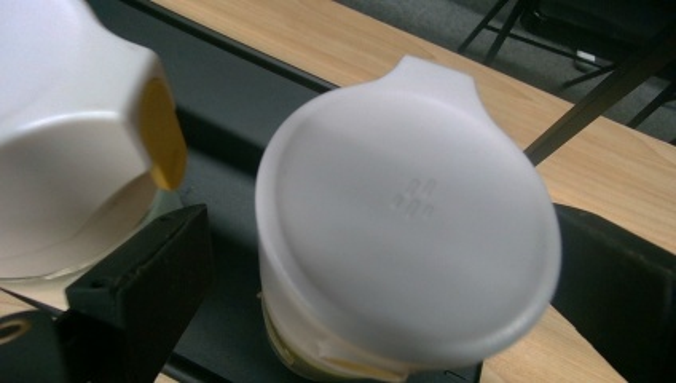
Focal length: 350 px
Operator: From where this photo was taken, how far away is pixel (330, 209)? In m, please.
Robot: Approximately 0.076 m.
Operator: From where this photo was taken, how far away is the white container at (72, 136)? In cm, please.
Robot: Estimated at 7.4 cm.
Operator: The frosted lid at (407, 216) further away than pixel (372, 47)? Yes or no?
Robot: no
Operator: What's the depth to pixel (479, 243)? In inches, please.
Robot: Somewhere near 3.1 in.
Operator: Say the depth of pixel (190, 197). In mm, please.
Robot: I'd say 209 mm.
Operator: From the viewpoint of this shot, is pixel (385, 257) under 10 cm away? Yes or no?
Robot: yes
